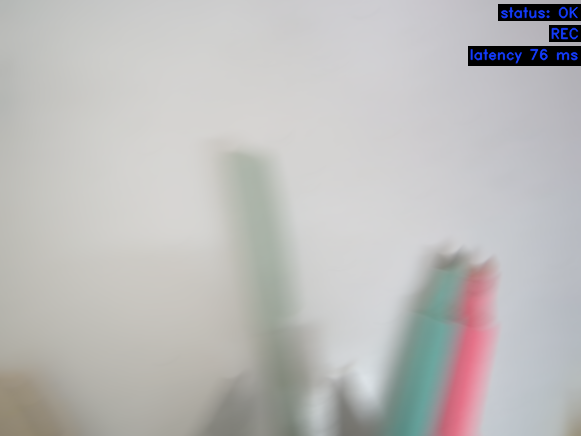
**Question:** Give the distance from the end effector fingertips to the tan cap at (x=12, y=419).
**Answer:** 8 cm.

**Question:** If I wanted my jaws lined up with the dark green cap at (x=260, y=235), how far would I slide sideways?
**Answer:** 1 cm left.

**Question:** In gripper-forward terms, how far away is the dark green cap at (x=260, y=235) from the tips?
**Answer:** 2 cm.

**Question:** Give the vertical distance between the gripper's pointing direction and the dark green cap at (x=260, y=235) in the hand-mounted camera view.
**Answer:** 5 cm up.

